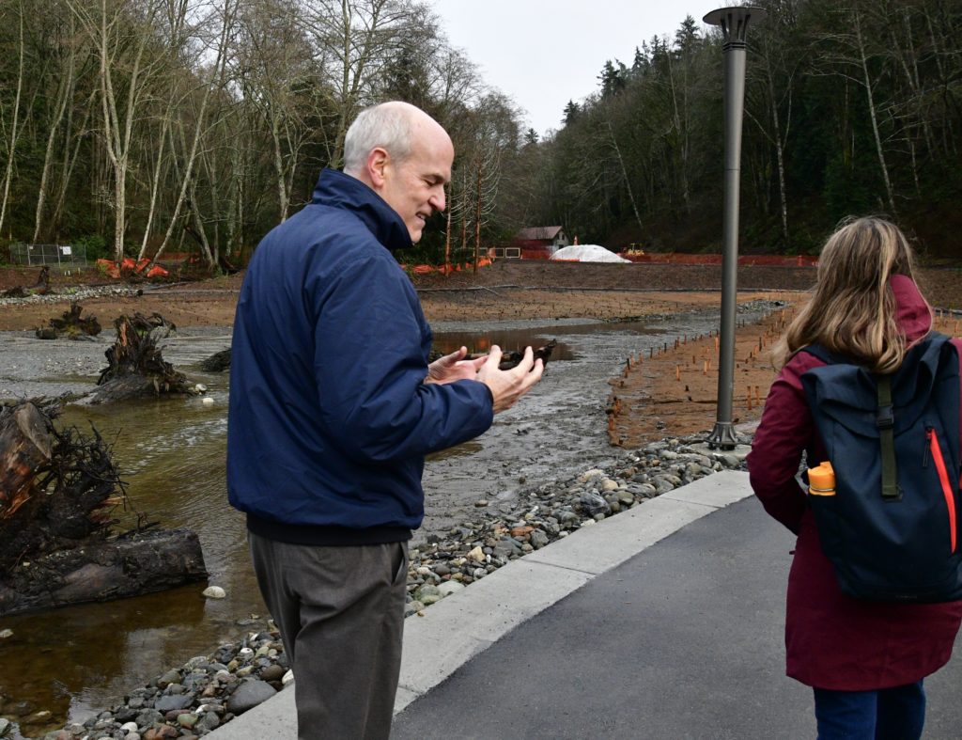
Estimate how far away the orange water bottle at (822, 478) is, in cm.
225.4
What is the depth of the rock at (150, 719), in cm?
392.6
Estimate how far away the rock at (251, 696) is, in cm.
394.9
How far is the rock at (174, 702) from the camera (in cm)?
406.6
